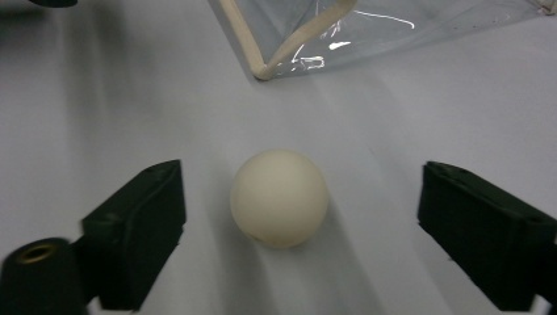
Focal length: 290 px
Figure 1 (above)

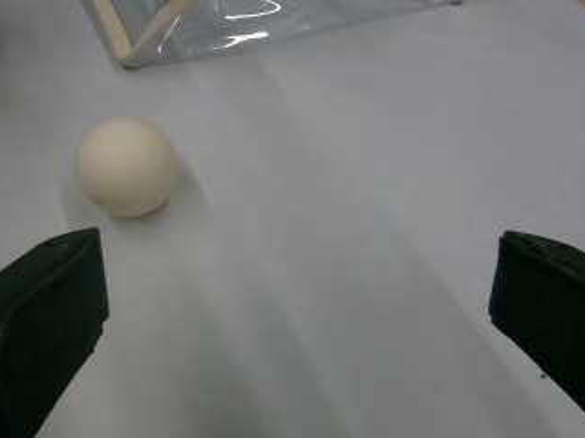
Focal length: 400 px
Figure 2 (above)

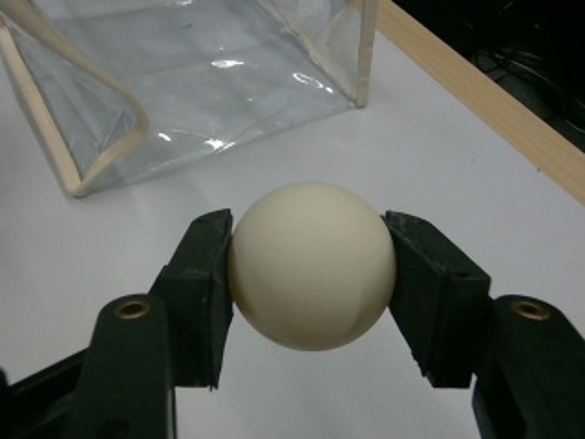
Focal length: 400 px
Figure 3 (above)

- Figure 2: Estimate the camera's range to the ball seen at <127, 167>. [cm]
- Approximately 14.0 centimeters.
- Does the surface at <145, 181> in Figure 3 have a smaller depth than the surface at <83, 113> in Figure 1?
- No.
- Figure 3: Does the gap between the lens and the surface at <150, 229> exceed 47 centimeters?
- No.
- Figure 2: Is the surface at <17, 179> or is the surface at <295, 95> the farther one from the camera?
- The surface at <295, 95>.
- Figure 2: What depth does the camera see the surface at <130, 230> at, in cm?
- Approximately 16.4 centimeters.
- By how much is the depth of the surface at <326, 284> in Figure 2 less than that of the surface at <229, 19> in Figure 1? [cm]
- 3.4 centimeters.
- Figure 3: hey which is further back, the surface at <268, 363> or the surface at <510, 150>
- The surface at <510, 150>.
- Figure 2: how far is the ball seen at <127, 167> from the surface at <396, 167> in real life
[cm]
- Approximately 12.9 centimeters.
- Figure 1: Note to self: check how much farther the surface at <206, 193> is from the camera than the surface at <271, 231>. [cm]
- Approximately 3.7 centimeters.
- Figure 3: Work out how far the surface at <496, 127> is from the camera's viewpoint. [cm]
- Approximately 36.3 centimeters.
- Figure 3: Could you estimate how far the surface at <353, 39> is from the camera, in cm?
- Approximately 31.9 centimeters.
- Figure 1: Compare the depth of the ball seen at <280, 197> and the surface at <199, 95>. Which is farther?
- The surface at <199, 95>.
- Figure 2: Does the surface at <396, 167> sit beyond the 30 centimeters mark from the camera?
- No.
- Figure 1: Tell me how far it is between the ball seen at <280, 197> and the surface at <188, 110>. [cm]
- Approximately 9.3 centimeters.
